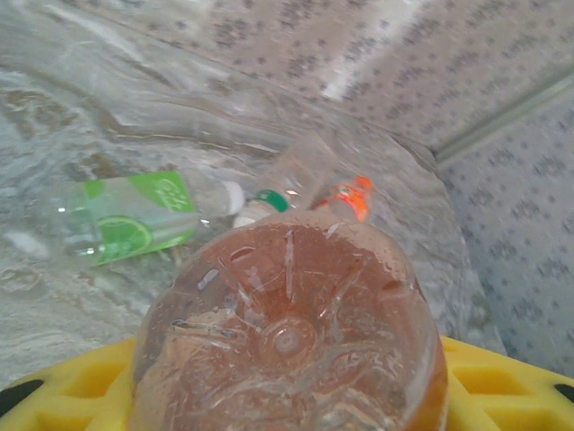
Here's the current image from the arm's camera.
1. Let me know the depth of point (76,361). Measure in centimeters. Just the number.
7.1
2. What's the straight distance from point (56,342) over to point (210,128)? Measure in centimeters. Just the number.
25.8
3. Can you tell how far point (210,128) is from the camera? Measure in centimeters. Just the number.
40.3
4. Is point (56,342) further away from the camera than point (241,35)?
No
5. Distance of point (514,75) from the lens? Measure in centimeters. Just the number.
61.2
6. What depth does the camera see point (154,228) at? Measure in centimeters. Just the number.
25.8
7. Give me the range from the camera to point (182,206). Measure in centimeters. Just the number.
27.6
